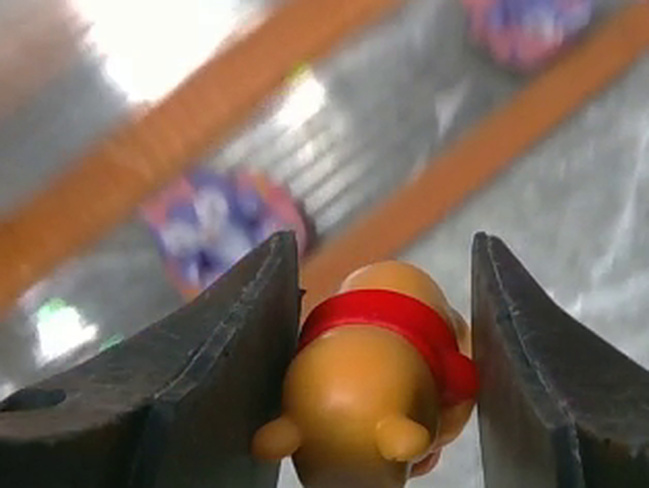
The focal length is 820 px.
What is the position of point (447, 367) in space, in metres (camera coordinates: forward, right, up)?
(0.127, 0.019, -0.019)

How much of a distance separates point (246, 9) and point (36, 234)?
7.69 inches

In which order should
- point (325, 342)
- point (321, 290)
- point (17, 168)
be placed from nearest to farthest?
1. point (325, 342)
2. point (321, 290)
3. point (17, 168)

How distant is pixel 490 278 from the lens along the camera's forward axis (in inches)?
4.56

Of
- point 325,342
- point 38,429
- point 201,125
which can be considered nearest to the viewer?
point 38,429

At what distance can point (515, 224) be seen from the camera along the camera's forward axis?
354mm

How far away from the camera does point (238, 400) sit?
10.0 centimetres

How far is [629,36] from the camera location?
329 millimetres

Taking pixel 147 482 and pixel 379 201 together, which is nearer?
pixel 147 482

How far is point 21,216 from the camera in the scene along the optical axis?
0.720ft

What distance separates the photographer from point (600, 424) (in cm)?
6.6

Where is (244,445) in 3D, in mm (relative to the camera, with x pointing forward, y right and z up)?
(105, -9, -25)

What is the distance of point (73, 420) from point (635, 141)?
32.7cm

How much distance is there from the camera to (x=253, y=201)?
33.7 centimetres

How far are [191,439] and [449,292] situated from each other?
285 mm

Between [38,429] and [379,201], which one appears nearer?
[38,429]

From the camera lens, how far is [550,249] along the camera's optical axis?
1.154 ft

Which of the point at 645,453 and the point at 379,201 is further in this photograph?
the point at 379,201

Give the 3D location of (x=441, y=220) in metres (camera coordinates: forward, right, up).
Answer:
(0.359, 0.052, 0.011)

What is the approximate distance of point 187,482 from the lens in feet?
0.264

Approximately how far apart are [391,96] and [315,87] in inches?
1.40

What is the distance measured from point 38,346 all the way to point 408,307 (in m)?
0.293

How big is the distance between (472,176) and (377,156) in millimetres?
49
